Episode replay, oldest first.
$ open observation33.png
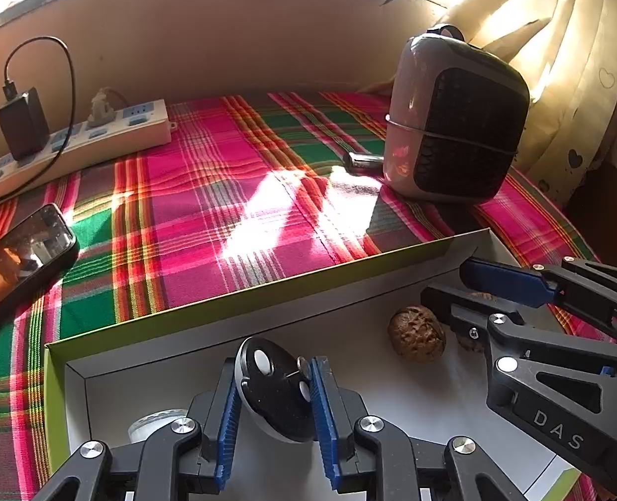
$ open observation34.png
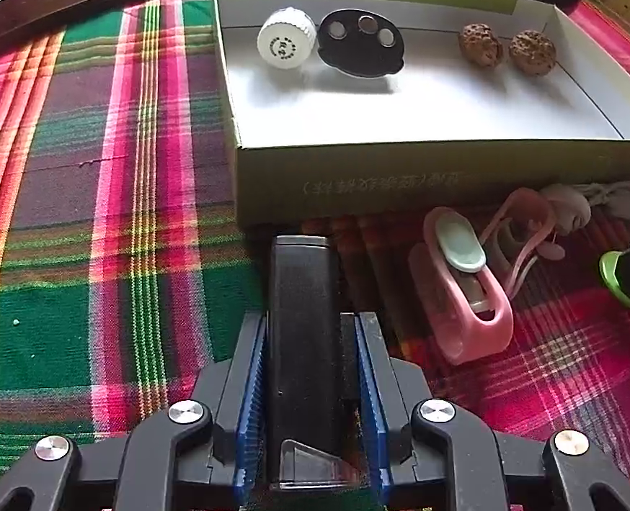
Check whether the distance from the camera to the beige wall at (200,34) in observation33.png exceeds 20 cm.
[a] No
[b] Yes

[b] Yes

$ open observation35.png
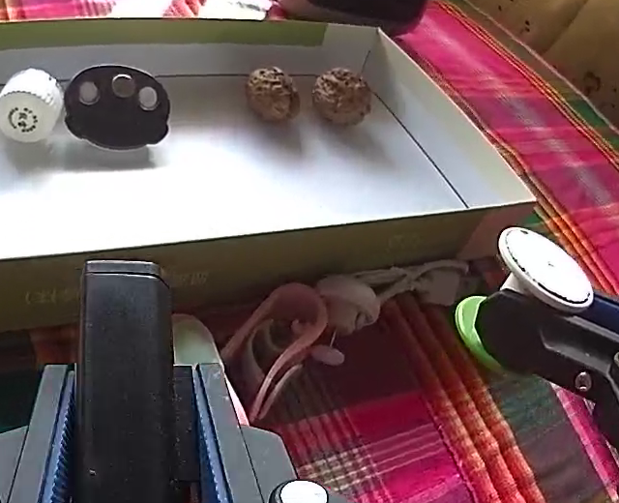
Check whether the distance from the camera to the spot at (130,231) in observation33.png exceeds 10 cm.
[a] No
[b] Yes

[b] Yes

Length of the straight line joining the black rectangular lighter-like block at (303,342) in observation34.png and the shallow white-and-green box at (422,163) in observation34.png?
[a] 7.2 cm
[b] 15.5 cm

[a] 7.2 cm

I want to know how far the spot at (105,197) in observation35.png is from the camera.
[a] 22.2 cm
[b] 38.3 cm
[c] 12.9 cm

[a] 22.2 cm

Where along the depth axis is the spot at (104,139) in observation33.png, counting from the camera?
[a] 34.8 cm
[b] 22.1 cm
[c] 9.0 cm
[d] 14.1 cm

[b] 22.1 cm

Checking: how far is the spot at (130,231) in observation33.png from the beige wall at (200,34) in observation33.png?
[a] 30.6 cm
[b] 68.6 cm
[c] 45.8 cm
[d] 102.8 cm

[a] 30.6 cm

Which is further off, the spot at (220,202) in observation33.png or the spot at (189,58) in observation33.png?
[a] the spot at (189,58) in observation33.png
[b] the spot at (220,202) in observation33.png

[a] the spot at (189,58) in observation33.png

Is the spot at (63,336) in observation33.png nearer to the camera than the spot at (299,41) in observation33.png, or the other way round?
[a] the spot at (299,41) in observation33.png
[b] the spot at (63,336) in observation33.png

[b] the spot at (63,336) in observation33.png

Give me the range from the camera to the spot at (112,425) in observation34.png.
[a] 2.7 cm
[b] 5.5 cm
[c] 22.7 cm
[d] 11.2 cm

[d] 11.2 cm

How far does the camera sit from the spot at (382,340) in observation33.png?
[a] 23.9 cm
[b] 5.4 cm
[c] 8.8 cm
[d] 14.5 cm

[d] 14.5 cm

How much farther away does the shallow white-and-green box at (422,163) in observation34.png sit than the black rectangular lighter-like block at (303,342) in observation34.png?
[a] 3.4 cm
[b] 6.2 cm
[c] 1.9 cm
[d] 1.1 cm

[a] 3.4 cm

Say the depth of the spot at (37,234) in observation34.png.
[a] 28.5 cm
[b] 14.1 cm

[b] 14.1 cm

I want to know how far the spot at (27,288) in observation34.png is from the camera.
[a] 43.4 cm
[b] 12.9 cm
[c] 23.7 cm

[b] 12.9 cm

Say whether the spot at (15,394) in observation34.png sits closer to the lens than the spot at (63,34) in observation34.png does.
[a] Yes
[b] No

[a] Yes

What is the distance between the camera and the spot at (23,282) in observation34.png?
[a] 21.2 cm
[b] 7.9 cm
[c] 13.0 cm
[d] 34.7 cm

[c] 13.0 cm

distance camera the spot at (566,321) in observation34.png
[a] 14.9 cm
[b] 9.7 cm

[a] 14.9 cm

